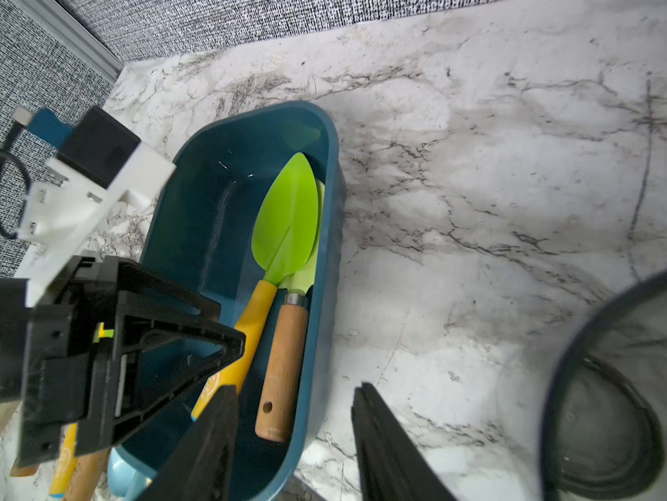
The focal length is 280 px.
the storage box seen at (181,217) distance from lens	0.261 m.
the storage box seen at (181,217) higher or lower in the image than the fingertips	Higher.
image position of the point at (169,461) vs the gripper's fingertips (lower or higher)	Lower.
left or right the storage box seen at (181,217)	Left.
